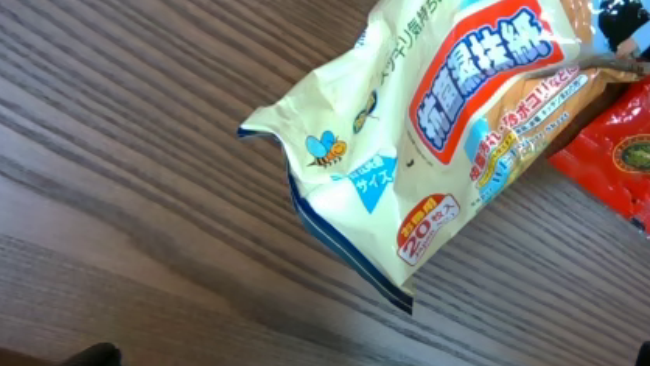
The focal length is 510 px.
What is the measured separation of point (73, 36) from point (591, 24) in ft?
0.714

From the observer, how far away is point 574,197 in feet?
0.943

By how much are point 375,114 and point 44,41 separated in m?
0.139

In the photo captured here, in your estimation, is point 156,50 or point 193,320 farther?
point 193,320

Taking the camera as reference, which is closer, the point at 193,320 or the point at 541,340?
the point at 193,320

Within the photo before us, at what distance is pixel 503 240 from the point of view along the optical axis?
0.293 meters

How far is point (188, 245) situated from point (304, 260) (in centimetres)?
6.0

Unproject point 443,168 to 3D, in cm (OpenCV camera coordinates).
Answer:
(5.5, -0.6, 22.9)

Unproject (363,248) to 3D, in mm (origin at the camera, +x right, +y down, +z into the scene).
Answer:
(18, 30, 233)

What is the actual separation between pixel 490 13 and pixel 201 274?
191mm

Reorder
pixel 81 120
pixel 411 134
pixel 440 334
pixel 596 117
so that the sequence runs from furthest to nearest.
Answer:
pixel 440 334 → pixel 596 117 → pixel 81 120 → pixel 411 134

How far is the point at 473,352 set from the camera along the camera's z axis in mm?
323

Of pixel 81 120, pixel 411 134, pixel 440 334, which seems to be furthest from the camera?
pixel 440 334

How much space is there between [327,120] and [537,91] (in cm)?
10.6

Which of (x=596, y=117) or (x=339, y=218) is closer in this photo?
(x=339, y=218)

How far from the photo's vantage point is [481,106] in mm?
237

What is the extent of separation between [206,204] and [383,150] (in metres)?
0.101

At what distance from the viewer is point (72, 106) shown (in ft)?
0.760

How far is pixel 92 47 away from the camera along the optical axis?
0.224 m

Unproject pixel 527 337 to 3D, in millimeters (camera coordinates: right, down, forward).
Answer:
(137, 104, 325)

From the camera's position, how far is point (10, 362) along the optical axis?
27.6 centimetres

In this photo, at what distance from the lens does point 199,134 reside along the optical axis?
0.800 feet

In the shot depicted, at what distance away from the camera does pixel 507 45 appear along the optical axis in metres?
0.217
